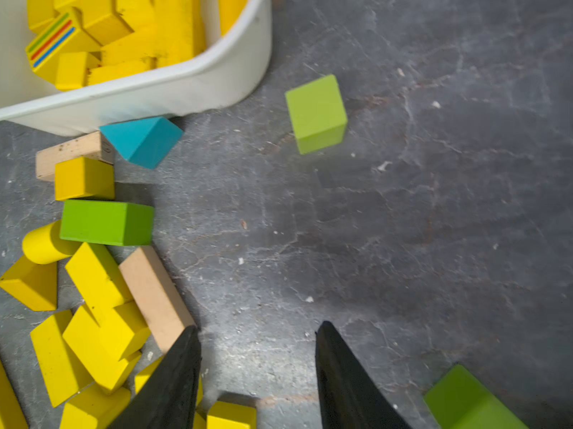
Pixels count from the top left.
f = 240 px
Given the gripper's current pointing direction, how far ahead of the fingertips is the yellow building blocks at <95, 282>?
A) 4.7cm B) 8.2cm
B)
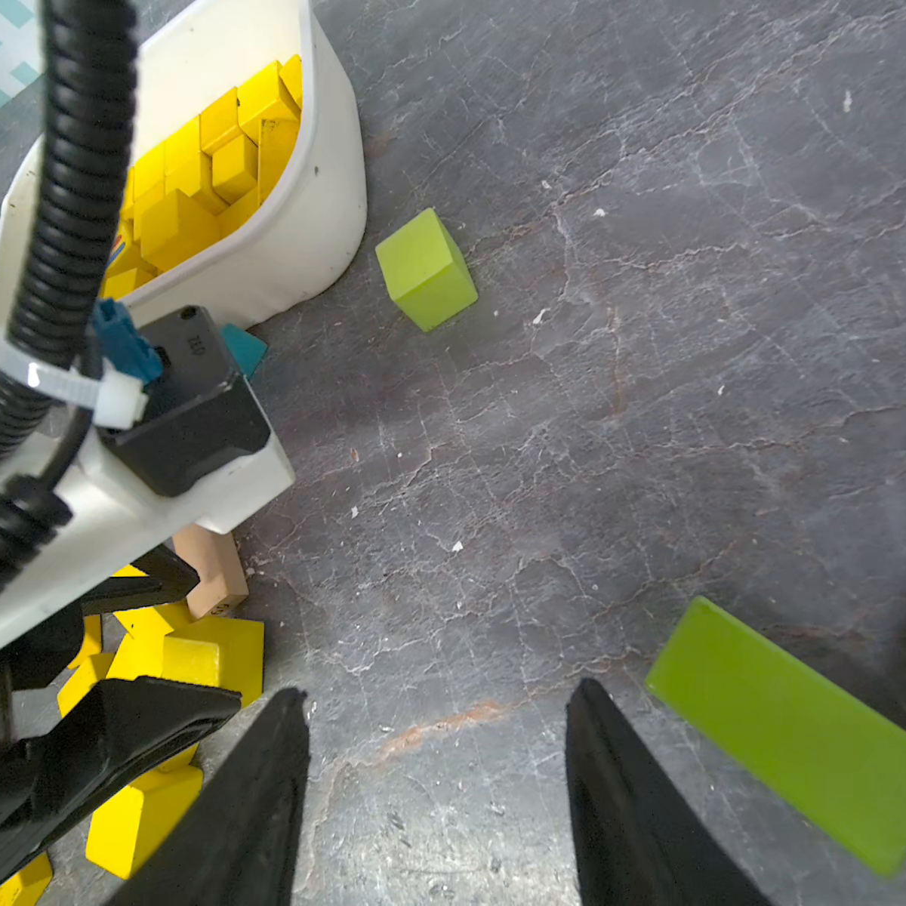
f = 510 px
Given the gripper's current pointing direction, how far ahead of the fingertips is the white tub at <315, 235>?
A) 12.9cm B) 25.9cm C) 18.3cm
C)
